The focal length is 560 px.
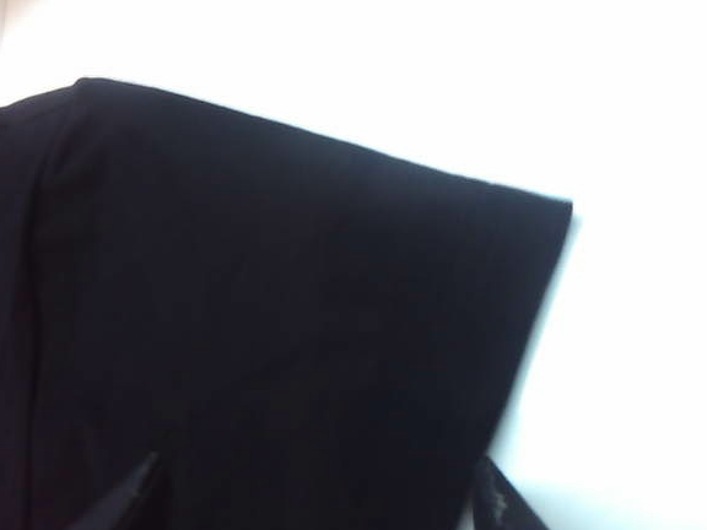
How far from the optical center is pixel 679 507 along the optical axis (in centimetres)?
9.4

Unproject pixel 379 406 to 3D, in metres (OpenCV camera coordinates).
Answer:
(0.006, 0.033, 0.129)

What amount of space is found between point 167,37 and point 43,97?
7.9 centimetres

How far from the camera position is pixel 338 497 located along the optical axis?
13.0 cm

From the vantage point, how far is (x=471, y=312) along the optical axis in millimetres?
122

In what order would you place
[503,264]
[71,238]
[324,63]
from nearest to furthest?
1. [503,264]
2. [324,63]
3. [71,238]

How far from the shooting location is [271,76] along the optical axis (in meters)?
0.174

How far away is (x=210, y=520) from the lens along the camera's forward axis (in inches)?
5.72

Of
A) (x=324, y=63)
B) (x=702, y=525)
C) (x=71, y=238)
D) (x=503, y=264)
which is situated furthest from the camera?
(x=71, y=238)

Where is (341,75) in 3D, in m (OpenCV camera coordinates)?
(-0.003, -0.054, 0.158)

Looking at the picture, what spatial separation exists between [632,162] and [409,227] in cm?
5.1

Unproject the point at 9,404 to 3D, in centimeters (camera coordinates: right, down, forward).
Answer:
(-12.6, 5.1, 21.0)

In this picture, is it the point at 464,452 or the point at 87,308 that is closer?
the point at 464,452

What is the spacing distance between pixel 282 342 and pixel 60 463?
0.096 metres

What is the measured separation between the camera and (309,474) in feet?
0.442

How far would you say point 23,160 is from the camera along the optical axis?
0.798 feet

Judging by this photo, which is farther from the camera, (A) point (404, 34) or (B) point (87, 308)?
(B) point (87, 308)

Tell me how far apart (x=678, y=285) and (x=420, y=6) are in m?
0.095

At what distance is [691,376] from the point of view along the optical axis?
97mm

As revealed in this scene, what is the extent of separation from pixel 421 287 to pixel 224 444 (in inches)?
2.68

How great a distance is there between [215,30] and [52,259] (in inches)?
4.22

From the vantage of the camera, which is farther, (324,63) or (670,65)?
(324,63)

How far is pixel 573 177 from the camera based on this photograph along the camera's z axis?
11.5cm
